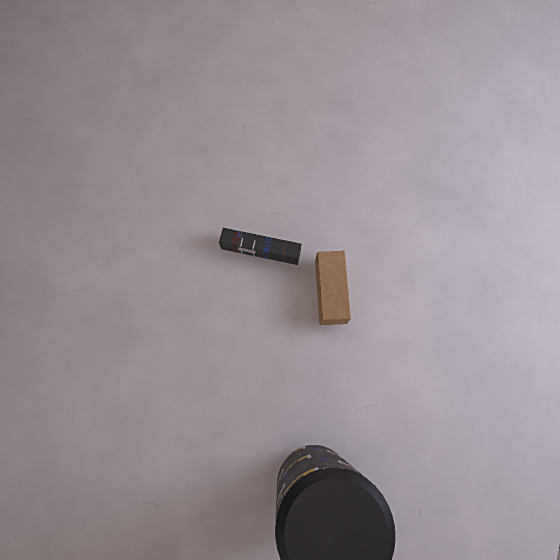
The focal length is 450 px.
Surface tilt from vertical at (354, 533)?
90°
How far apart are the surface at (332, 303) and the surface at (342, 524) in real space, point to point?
16.5 centimeters
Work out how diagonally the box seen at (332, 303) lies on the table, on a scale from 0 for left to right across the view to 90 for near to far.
87°
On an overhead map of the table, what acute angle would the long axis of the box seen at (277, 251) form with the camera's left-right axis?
12°
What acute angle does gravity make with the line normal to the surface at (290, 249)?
0°
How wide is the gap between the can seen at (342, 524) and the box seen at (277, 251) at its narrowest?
13.7 centimeters
